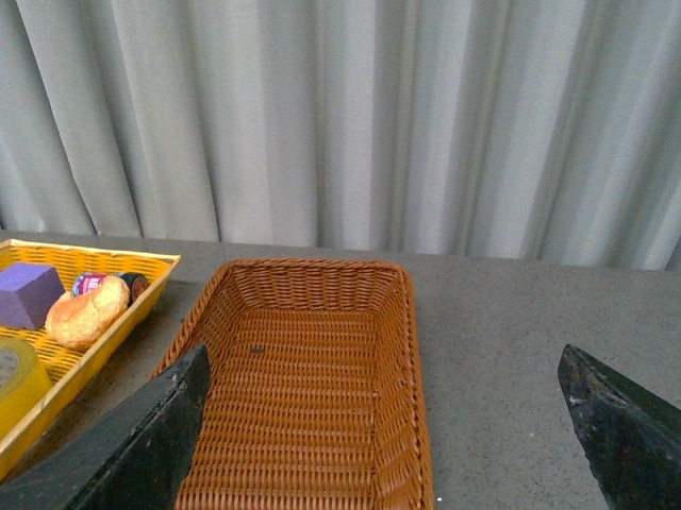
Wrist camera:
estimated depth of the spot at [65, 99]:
0.604 m
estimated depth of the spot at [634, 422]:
0.076 m
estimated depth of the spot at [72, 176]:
0.695 m
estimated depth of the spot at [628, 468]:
0.078 m
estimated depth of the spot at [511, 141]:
0.625 m
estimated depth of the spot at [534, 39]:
0.552 m
